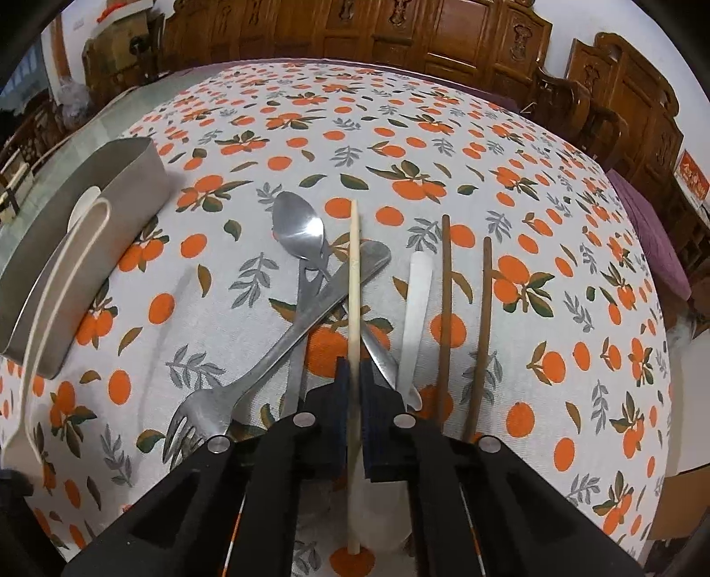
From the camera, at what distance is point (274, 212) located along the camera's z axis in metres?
0.154

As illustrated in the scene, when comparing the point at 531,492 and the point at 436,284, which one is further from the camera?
the point at 436,284

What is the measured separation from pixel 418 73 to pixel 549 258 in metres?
1.014

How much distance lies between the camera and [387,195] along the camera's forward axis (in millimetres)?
193

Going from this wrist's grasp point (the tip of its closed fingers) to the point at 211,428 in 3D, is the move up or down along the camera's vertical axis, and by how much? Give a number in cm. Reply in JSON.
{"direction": "down", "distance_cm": 2.0}

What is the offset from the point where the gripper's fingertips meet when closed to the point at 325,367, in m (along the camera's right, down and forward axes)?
(-0.015, -0.003, 0.001)

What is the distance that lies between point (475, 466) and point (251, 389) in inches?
4.07

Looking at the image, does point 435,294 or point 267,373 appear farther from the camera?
point 435,294

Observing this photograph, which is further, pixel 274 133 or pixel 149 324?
pixel 274 133

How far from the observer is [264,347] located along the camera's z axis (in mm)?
132

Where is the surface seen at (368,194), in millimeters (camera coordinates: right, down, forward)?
(11, -78, 192)

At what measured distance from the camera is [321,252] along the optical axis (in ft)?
0.533

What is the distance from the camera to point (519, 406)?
0.123 m

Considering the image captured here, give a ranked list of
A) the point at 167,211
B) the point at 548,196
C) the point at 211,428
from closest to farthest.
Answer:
the point at 211,428
the point at 167,211
the point at 548,196

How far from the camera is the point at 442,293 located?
6.08 inches

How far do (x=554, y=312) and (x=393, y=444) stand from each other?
15.7cm

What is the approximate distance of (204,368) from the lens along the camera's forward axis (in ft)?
0.407

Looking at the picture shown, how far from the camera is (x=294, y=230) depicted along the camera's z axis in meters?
0.155

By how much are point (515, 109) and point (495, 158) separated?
77.9 cm

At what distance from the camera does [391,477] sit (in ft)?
0.213

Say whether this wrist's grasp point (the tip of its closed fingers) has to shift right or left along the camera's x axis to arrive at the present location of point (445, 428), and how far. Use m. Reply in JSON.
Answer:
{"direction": "right", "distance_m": 0.044}

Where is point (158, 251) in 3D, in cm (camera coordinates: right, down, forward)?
(-14.0, -3.4, 15.8)

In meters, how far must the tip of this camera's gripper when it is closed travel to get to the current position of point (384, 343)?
0.022

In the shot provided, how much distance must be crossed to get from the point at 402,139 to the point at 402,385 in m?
0.235

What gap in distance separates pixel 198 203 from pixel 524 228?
0.267m

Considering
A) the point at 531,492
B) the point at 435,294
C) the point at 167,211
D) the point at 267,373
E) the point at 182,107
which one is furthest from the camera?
the point at 182,107

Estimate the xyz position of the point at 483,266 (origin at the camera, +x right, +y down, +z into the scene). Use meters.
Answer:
(0.087, -0.022, 0.167)
